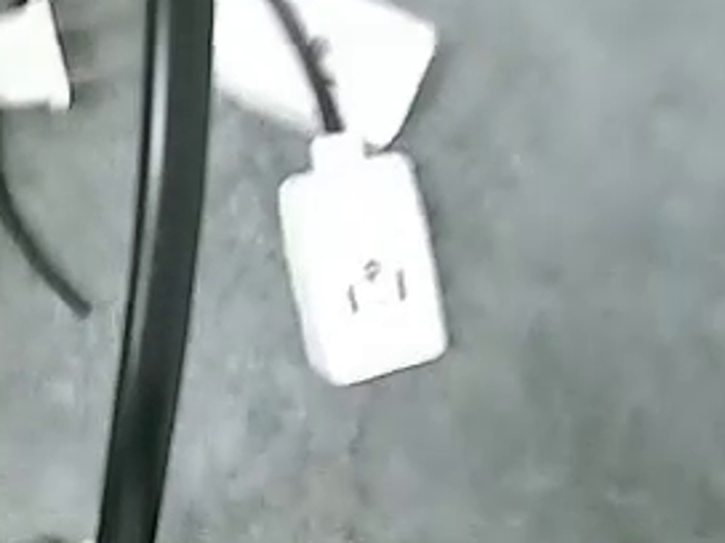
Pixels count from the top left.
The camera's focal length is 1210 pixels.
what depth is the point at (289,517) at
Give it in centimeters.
approx. 30.2 cm
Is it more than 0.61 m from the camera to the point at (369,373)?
no
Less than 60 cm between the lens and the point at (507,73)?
yes
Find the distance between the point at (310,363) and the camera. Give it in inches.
approx. 12.2 in
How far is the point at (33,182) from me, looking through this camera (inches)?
approx. 11.5 in
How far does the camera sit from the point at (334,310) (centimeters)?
approx. 29.1 cm
